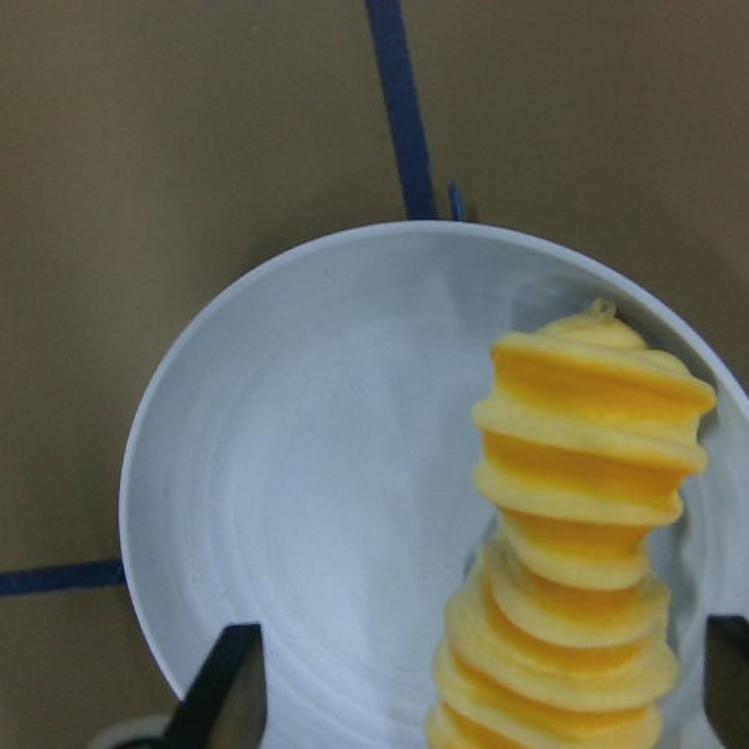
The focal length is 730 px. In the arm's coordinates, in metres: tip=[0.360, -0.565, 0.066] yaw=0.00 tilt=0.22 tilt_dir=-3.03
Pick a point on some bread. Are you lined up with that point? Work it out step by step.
Bread: pixel (579, 529)
Spot straight below the gripper: (496, 578)
Error right in the image ≈ 0.021 m
Error up in the image ≈ 0.016 m
Image right, in the arm's axes = (cos(yaw), sin(yaw)) = (cos(0.00), sin(0.00)) = (1.000, 0.000)
Image up, in the arm's axes = (-sin(yaw), cos(yaw)) = (0.000, 1.000)
Move = error right × image right + error up × image up = 0.021 × (1.000, 0.000) + 0.016 × (0.000, 1.000) = (0.021, 0.016) m
New position = tip + move = (0.360, -0.565) + (0.021, 0.016) = (0.381, -0.549) m
Length of the move = √(0.021² + 0.016²) = 0.026 m
Lined up (within 0.02 m)? 0.026 ≥ 0.02, so no
